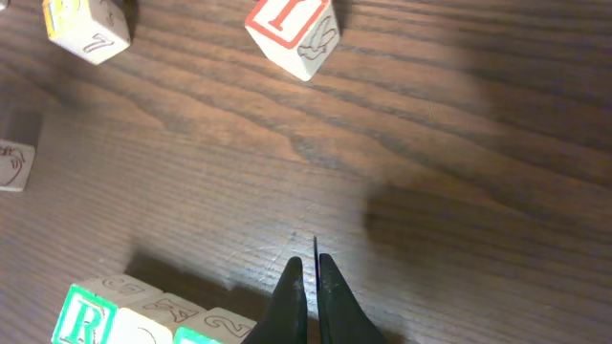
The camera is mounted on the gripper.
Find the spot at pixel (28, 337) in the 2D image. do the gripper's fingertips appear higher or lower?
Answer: higher
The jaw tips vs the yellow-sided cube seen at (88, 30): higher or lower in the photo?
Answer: lower
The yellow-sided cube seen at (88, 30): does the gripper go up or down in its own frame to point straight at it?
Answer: up
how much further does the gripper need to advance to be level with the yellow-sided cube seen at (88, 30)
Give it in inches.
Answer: 4.8 inches
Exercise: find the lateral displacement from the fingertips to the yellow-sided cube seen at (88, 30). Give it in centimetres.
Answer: 12.5 centimetres to the left
